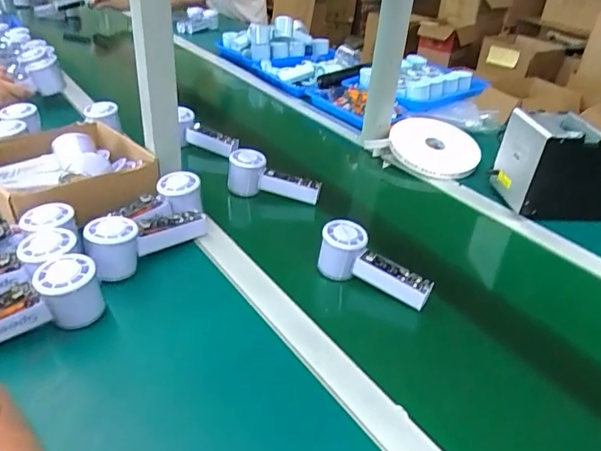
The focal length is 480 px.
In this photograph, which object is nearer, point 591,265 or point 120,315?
point 120,315

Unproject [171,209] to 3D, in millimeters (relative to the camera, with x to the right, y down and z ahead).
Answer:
(-176, -22, 666)

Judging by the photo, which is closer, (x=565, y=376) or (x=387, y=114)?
(x=565, y=376)

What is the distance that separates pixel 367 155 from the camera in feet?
3.203

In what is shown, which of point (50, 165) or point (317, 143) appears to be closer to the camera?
point (50, 165)

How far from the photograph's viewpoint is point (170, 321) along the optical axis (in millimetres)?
547

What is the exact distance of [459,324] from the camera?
1.874 feet

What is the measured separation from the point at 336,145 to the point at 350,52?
384mm

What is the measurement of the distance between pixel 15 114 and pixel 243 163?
43.7 cm

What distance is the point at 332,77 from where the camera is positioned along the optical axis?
50.60 inches

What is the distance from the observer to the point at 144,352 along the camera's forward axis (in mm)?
516

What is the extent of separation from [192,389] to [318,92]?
2.886 feet

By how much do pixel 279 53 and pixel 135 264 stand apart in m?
1.174

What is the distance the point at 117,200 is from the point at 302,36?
3.628ft

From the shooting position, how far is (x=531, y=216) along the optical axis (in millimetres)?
785

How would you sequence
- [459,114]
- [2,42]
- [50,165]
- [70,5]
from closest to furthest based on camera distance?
[50,165] < [459,114] < [2,42] < [70,5]

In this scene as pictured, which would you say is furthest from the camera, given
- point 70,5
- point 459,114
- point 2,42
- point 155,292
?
point 70,5

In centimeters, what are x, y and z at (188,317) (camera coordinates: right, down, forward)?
(-12.6, 10.5, 55.0)

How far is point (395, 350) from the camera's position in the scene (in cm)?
60.9

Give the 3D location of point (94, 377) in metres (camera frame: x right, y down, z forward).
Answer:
(-0.203, 0.150, 0.483)

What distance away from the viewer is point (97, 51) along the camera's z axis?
6.325 feet

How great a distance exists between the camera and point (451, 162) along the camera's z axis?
978mm

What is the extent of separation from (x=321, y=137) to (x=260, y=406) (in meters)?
0.810
